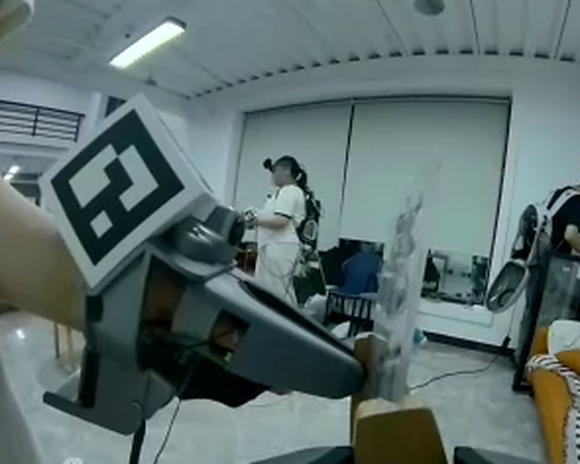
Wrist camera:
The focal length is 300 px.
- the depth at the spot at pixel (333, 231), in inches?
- It's 134.2in away.
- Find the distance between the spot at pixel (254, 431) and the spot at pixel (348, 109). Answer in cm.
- Around 327.6cm.
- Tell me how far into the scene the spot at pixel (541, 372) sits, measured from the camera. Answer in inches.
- Roughly 41.2in from the viewpoint.
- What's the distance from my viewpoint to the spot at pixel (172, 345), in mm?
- Estimated at 145mm.
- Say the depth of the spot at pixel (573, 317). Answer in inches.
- It's about 48.5in away.
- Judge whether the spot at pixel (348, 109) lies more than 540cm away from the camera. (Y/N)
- N.
